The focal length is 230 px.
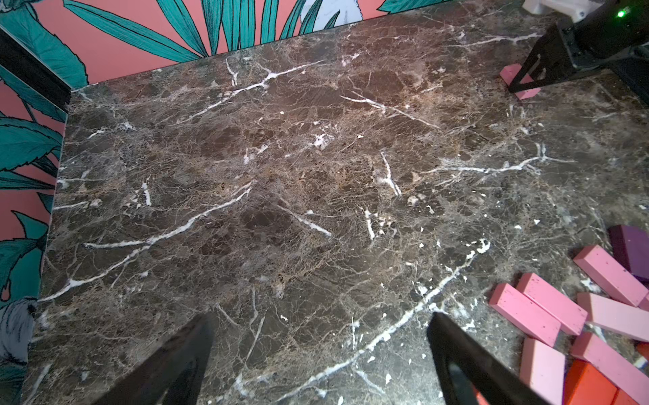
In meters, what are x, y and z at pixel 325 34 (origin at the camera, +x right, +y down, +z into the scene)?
(0.013, -0.306, 0.460)

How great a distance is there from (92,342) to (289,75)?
44.6cm

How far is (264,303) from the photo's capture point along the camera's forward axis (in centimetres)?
27.1

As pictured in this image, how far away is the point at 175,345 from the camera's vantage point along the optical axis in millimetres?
75

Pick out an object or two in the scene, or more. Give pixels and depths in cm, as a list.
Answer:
- single pink block [508, 74]: 39.0 cm

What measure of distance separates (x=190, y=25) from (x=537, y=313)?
65.6 cm

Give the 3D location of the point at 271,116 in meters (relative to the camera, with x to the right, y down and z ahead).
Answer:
(-0.078, -0.124, 0.381)

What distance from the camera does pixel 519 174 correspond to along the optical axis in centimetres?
33.1

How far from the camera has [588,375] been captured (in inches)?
8.99

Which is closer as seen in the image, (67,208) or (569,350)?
(569,350)

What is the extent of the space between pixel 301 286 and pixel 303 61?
1.226 feet

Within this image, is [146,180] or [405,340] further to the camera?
[146,180]

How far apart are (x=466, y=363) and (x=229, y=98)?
1.436 feet

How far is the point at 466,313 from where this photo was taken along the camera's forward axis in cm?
26.3

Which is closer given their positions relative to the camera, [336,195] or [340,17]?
[336,195]

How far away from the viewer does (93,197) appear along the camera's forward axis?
1.081ft

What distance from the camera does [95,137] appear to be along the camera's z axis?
1.218 ft

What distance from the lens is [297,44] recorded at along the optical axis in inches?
17.71
